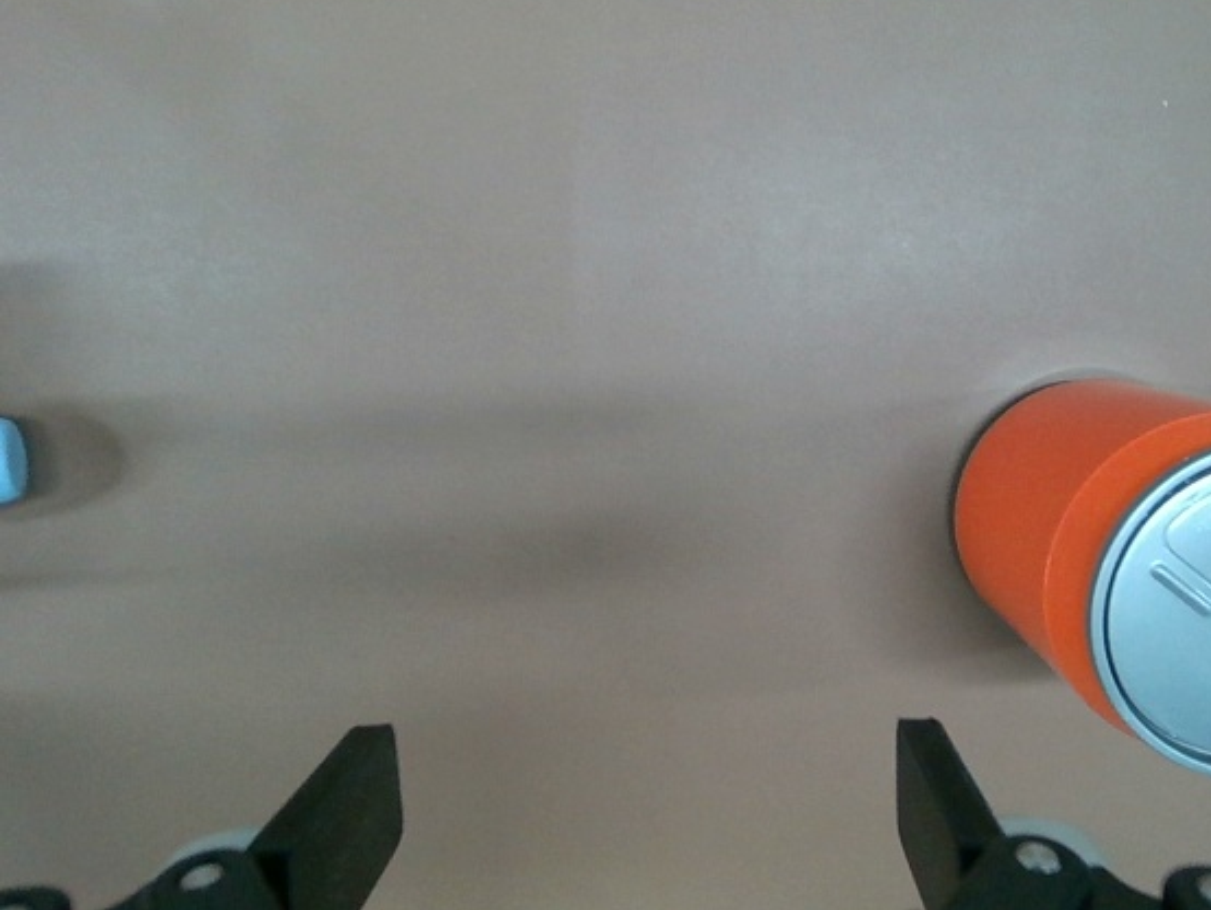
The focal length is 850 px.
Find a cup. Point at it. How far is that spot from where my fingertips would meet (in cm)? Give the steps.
Where the fingertips would meet: at (649, 733), depth ≈ 16.4 cm
Cup: at (9, 458), depth ≈ 55.8 cm
Ahead = object depth − fingertip depth = 55.8 − 16.4 = 39.4 cm
Right of the fingertips ≈ -45.2 cm
Down from the fingertips ≈ -3.8 cm
Distance = √(ahead² + right² + down²) = √(39.4² + (-45.2)² + (-3.8)²) = 60.1 cm
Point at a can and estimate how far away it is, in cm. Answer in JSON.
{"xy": [1181, 585], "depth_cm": 38.3}
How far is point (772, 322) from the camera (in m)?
0.57
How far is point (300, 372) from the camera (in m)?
0.58
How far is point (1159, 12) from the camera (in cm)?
53.4
